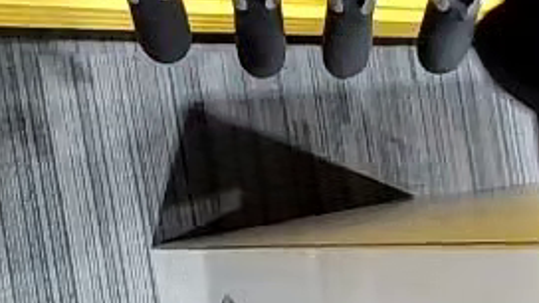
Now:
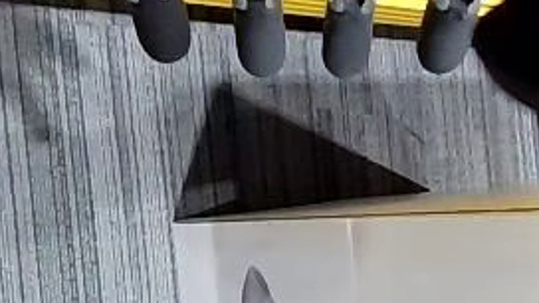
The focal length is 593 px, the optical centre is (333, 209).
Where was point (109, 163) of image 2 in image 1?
[83, 193]
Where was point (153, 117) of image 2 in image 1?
[125, 143]
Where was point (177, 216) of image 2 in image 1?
[155, 242]
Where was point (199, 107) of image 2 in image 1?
[171, 130]
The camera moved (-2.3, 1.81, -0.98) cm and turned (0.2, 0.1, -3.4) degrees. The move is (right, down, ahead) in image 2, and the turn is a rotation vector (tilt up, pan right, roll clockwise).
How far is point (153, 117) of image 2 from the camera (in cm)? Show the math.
Match in image 1: (125, 143)
Lens distortion: small
Without the rotation = (125, 143) rotated by (-0.2, -0.1, 3.4) degrees = (128, 133)
Disparity in x = 128 - 153 = -25 px
Pixels from centre = 128 - 333 = -205 px
Depth = (focal length * move right - pixels from centre * move ahead) / disparity = (593 * (-2.3) - (-205) * (-0.98)) / (-25) = (-1363.9 - 200.9) / (-25) = -1564.8 / (-25) = 62.6 cm
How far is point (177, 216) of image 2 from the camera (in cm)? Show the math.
Match in image 1: (155, 242)
Lens distortion: small
Without the rotation = (155, 242) rotated by (-0.2, -0.1, 3.4) degrees = (152, 233)
Disparity in x = 152 - 177 = -25 px
Pixels from centre = 152 - 333 = -181 px
Depth = (focal length * move right - pixels from centre * move ahead) / disparity = (593 * (-2.3) - (-181) * (-0.98)) / (-25) = (-1363.9 - 177.38) / (-25) = -1541.28 / (-25) = 61.7 cm
